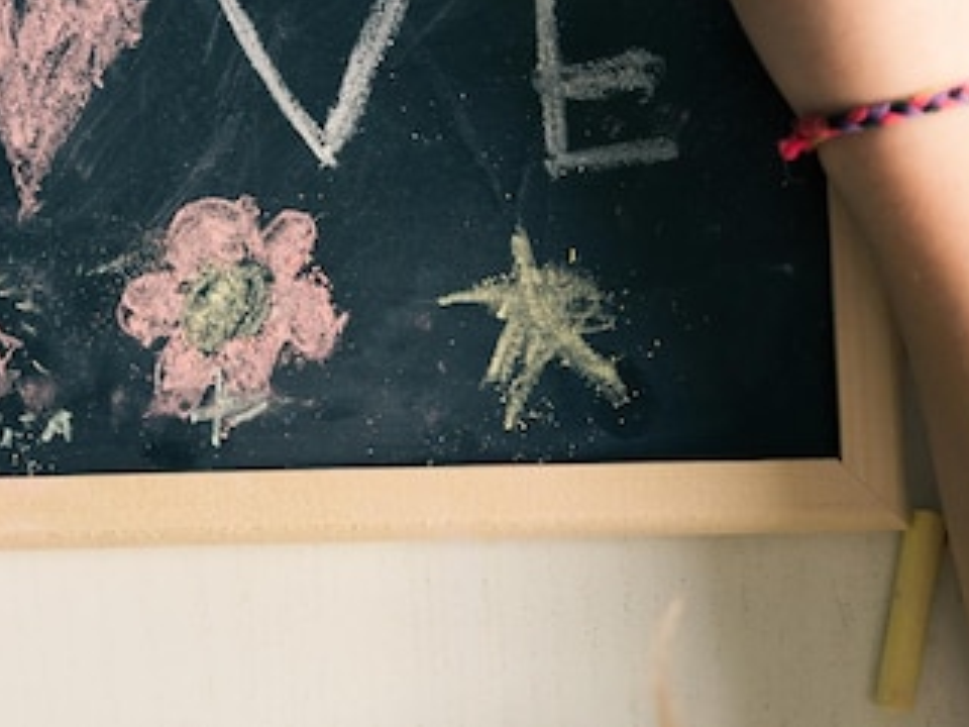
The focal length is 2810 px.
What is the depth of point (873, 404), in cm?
69.5
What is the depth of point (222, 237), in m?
0.701
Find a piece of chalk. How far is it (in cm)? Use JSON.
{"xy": [909, 610], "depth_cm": 69.6}
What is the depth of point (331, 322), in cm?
70.0
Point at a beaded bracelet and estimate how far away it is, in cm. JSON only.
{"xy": [882, 116], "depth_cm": 67.8}
